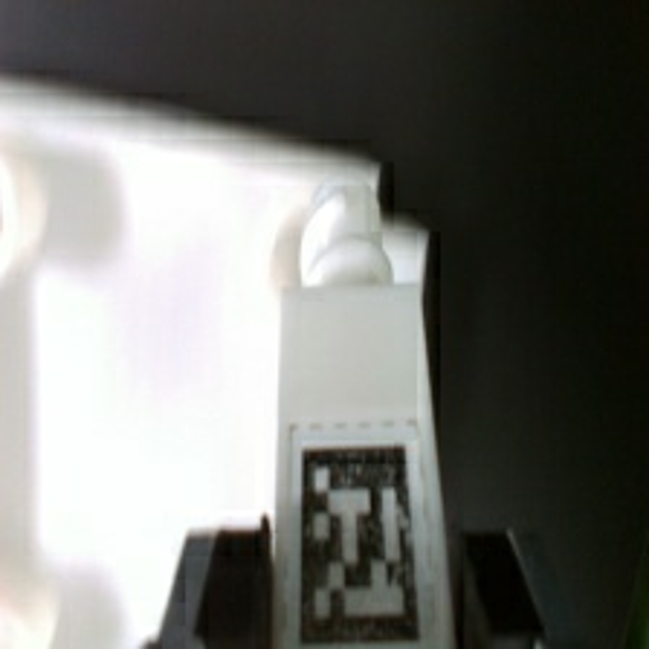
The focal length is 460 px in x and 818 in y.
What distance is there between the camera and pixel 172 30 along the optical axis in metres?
0.178

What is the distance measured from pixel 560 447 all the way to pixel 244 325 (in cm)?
15.6

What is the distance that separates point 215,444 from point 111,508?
0.048 metres

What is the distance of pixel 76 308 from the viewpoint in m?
0.188

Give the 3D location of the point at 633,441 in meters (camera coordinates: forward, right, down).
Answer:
(0.229, 0.152, 0.034)

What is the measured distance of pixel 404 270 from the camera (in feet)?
0.633

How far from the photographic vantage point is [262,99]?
0.186 meters

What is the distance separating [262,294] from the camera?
0.196m

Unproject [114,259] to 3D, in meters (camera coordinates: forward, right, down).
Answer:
(0.187, -0.087, -0.014)

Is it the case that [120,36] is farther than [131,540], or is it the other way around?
[131,540]

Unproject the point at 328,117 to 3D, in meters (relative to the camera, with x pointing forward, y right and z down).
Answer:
(0.190, 0.000, -0.047)

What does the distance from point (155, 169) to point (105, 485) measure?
0.082m

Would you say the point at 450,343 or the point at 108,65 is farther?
the point at 450,343

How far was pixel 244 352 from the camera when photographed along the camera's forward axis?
0.198 m

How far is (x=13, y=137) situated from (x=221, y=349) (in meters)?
0.091

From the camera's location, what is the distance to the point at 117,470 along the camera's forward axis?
0.658 ft

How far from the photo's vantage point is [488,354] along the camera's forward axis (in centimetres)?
21.3

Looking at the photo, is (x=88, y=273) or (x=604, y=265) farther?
(x=604, y=265)

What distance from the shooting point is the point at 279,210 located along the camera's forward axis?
0.191 meters

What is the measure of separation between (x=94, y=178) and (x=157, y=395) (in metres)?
0.056

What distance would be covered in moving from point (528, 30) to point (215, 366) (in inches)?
6.13
